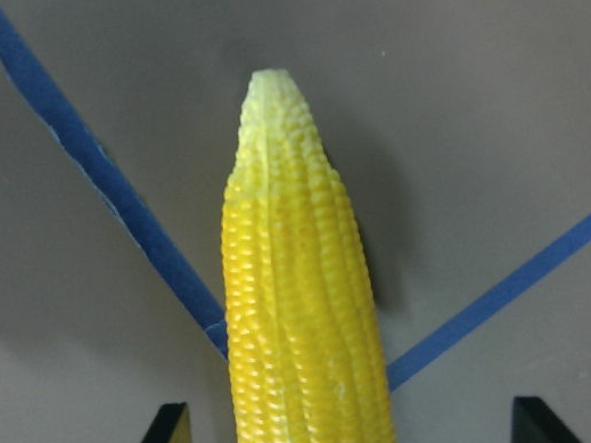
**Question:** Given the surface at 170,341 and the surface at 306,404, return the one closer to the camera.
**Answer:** surface at 306,404

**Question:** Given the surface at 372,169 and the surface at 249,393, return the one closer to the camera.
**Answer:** surface at 249,393

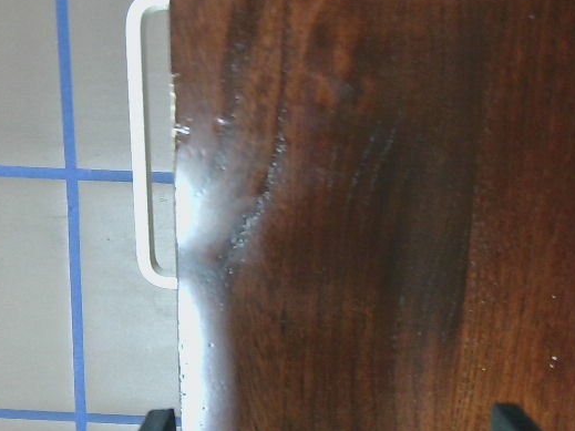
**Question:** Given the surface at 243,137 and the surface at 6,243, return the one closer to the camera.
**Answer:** surface at 243,137

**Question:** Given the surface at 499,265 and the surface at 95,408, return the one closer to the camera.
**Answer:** surface at 499,265

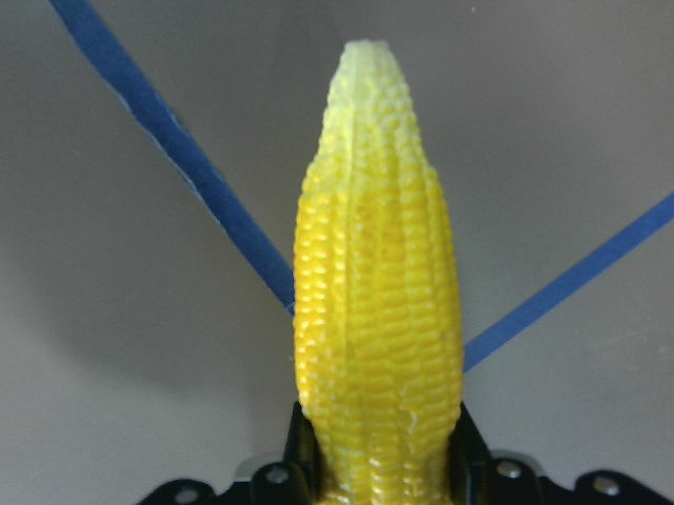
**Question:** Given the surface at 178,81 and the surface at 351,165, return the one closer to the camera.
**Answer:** surface at 351,165

